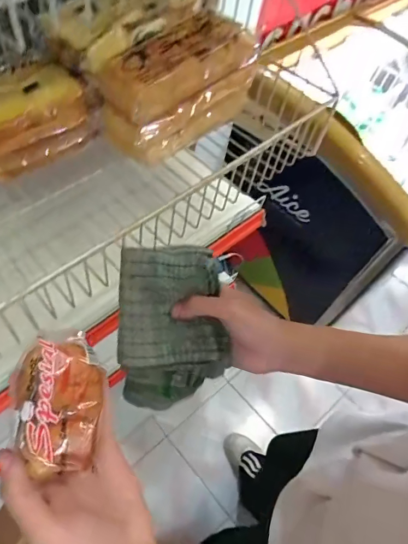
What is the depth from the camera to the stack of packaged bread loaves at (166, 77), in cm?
58.6
